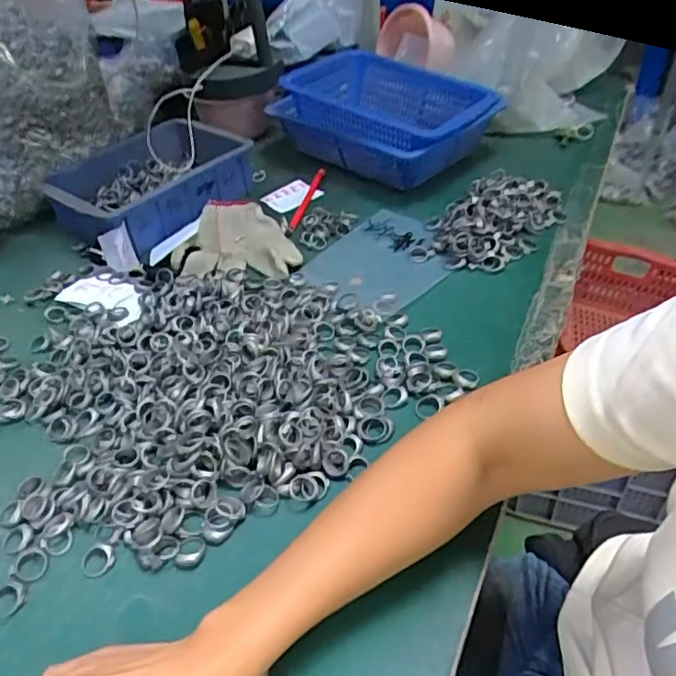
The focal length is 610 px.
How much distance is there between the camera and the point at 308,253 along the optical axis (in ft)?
2.422

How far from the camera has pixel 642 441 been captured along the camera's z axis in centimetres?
30.3

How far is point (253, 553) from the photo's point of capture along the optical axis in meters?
0.430

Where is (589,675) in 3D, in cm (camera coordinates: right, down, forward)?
(17.3, 23.2, 41.6)

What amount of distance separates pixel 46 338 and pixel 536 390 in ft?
1.722

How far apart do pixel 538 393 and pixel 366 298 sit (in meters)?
0.314

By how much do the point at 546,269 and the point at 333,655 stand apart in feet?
1.535

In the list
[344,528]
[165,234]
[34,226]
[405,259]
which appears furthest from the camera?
[34,226]

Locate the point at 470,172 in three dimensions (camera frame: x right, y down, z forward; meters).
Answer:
(0.184, -0.229, 0.837)

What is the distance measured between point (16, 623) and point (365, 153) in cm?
68.9

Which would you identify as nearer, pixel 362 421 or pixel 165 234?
pixel 362 421

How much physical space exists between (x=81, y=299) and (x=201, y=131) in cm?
41.0

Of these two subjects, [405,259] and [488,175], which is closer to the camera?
[405,259]

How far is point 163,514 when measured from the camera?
0.454 metres

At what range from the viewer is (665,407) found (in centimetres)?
28.7

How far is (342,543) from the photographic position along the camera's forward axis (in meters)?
0.359

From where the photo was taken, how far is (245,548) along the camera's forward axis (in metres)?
0.434

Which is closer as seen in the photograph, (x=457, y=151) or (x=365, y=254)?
(x=365, y=254)

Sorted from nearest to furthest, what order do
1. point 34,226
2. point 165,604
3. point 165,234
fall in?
point 165,604
point 165,234
point 34,226

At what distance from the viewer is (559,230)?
28.83 inches

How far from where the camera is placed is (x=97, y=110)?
883 mm

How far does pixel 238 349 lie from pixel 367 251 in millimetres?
226

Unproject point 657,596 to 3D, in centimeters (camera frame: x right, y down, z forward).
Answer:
(14.6, 11.8, 27.7)
